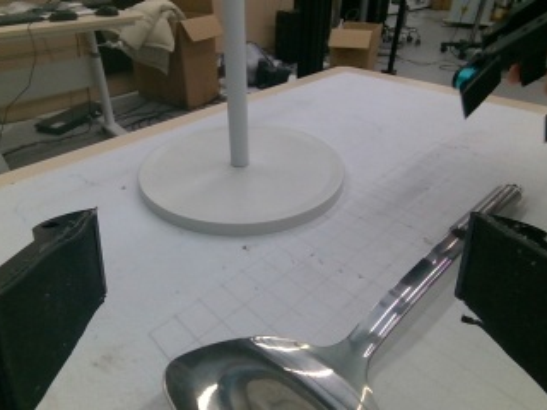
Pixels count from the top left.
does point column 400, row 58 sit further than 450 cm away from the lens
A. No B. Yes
A

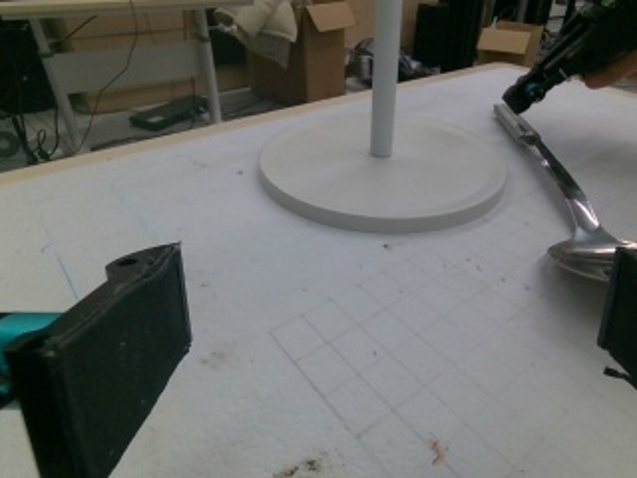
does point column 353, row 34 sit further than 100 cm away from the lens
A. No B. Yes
B

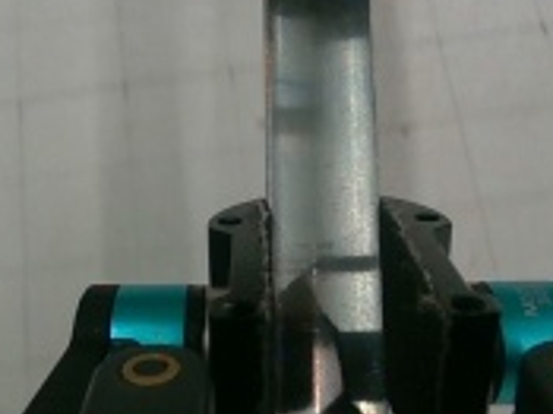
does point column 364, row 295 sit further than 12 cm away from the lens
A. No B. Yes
A

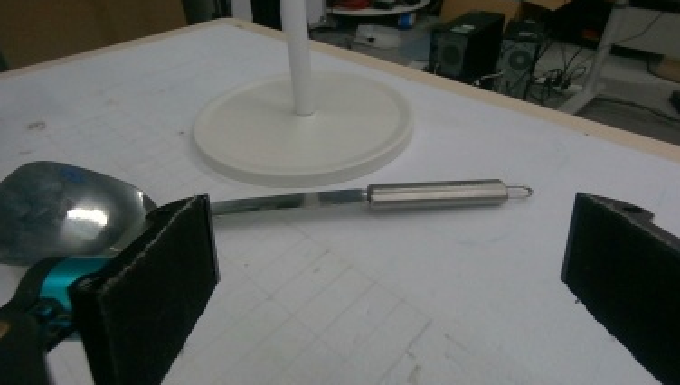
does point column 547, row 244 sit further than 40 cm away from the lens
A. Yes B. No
B

